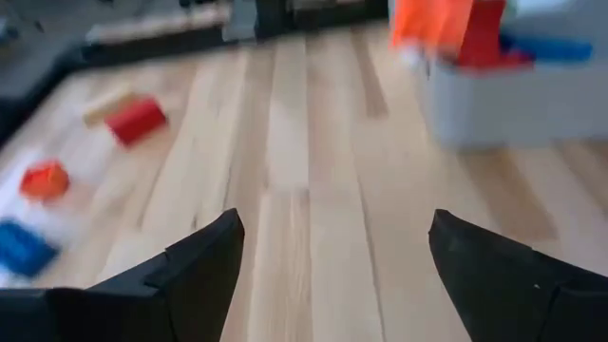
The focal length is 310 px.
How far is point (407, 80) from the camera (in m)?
0.359
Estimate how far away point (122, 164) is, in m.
0.340
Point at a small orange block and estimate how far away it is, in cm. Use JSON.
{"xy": [45, 181], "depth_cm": 30.9}
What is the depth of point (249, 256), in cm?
24.1
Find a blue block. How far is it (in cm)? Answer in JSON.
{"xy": [26, 252], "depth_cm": 25.3}
